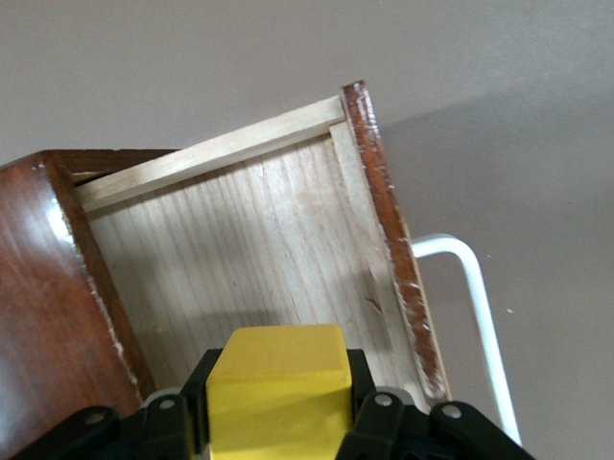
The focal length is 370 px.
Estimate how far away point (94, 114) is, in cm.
36.2
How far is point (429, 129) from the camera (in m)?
0.316
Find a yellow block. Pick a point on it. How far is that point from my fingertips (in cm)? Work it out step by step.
Where the fingertips would meet: pixel (284, 366), depth ~ 16.4 cm
Yellow block: pixel (280, 379), depth ~ 12.7 cm
Forward = object depth - fingertip depth = 12.7 - 16.4 = -3.7 cm
Right of the fingertips ~ 0.1 cm
Down from the fingertips ~ -0.9 cm
Total distance = sqrt(forward**2 + right**2 + down**2) = sqrt((-3.7)**2 + 0.1**2 + (-0.9)**2) = 3.8 cm
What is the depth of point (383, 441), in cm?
8.8
